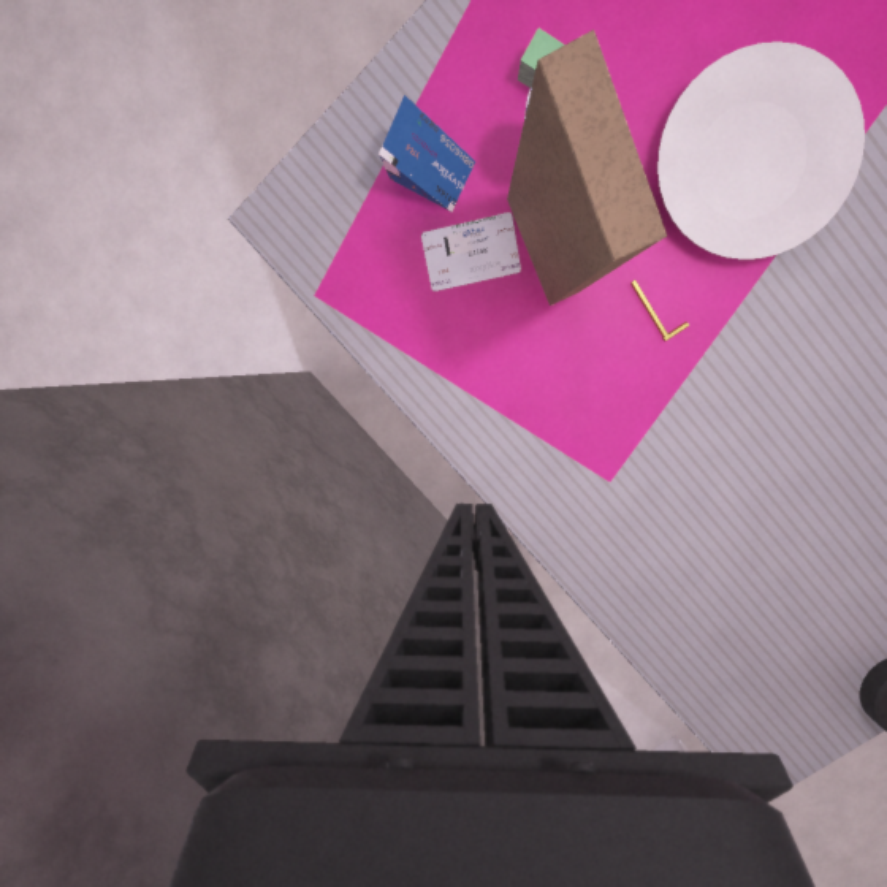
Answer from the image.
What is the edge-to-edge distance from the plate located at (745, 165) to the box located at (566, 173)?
4 inches
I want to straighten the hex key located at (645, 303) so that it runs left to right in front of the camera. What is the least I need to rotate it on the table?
55 degrees
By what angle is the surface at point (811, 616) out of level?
0 degrees
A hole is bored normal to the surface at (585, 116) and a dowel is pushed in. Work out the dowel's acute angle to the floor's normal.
0 degrees
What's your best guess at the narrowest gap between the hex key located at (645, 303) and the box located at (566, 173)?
2 inches
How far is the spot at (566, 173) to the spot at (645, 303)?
8 inches
